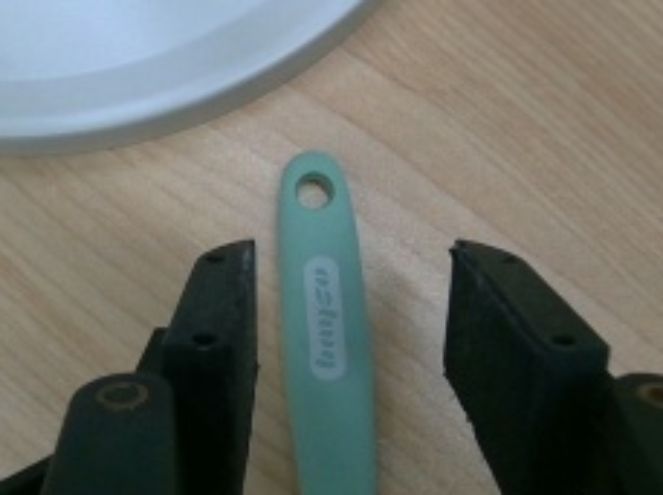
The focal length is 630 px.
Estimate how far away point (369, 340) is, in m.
0.132
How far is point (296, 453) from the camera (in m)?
0.129
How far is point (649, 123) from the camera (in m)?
0.142
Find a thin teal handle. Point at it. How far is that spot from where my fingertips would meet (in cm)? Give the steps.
Where the fingertips would meet: pixel (349, 288), depth ≈ 11.2 cm
Thin teal handle: pixel (328, 360), depth ≈ 13.0 cm
Ahead = object depth − fingertip depth = 13.0 − 11.2 = 1.8 cm
Right of the fingertips ≈ -0.3 cm
Down from the fingertips ≈ 1.6 cm
Total distance = √(ahead² + right² + down²) = √(1.8² + (-0.3)² + 1.6²) = 2.4 cm
